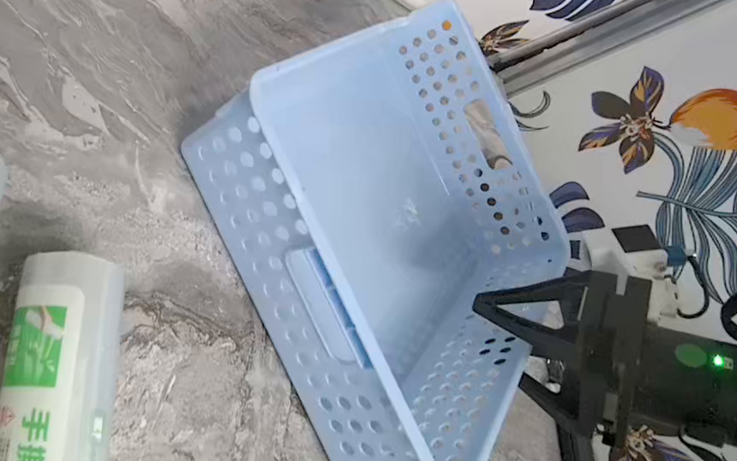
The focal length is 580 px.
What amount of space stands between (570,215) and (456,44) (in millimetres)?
408

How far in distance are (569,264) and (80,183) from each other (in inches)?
18.39

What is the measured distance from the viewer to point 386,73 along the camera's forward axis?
57.4 cm

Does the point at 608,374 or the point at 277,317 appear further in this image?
the point at 608,374

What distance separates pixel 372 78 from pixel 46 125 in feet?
1.110

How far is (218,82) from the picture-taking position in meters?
0.394

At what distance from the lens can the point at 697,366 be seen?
0.424 metres

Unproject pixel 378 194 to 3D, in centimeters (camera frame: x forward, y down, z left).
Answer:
(52.0, -3.1, -0.3)

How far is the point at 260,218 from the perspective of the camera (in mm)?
332

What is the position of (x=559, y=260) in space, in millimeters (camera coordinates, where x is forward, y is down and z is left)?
(605, 24, -165)

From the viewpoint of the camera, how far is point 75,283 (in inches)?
8.84

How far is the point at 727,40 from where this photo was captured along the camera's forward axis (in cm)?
81.0

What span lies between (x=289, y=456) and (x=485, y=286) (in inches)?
11.88

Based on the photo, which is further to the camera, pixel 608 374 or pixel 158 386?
pixel 608 374

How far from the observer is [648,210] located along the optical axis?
2.741 ft

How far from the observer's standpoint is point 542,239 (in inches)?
23.99

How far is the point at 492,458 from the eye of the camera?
560 mm

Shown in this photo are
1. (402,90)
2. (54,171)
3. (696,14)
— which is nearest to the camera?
(54,171)

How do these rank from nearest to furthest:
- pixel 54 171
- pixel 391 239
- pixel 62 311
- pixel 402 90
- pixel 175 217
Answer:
pixel 62 311 → pixel 54 171 → pixel 175 217 → pixel 391 239 → pixel 402 90

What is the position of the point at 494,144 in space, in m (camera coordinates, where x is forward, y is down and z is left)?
(0.590, -0.077, -0.109)

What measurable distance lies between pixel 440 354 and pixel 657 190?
457mm

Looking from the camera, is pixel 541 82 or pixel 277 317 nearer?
pixel 277 317

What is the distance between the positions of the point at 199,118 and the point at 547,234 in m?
0.366
